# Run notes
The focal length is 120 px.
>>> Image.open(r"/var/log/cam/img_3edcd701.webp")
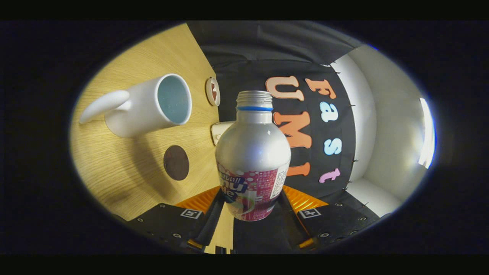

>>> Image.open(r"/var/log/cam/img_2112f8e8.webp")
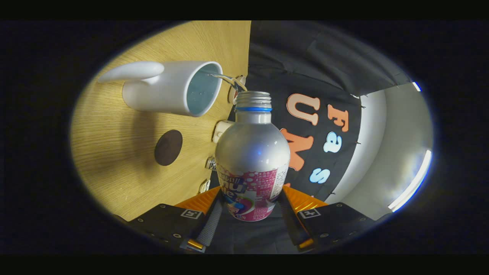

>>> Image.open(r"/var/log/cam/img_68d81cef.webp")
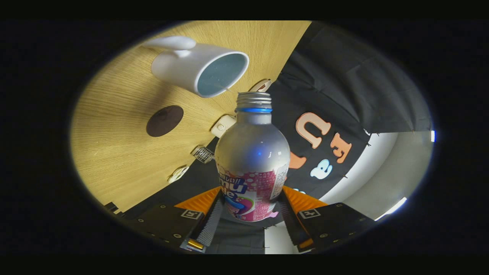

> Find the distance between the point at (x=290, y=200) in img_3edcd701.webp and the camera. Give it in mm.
about 98 mm
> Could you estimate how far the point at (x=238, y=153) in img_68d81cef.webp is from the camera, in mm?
about 89 mm
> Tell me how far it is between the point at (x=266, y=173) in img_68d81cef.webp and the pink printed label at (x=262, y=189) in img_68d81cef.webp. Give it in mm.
about 21 mm
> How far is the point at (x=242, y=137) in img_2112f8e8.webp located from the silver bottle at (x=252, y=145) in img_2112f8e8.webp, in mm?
about 10 mm
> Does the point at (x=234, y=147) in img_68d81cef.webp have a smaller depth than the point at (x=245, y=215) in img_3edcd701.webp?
yes
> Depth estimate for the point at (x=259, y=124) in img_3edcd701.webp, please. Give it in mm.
about 96 mm
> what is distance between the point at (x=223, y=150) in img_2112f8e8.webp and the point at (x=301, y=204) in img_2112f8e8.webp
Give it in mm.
about 89 mm
